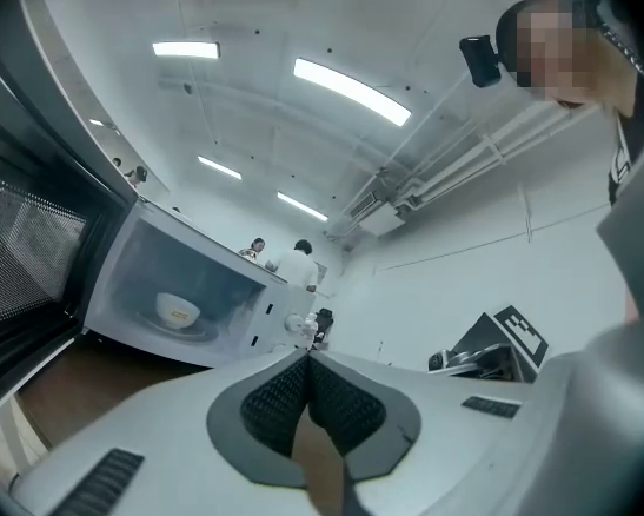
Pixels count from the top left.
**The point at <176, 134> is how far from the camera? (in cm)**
302

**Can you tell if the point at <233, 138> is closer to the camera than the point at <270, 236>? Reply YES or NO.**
YES

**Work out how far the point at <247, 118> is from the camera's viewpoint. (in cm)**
257

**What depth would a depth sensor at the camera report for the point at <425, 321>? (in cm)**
186

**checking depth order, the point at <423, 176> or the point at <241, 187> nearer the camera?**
point at <423, 176>

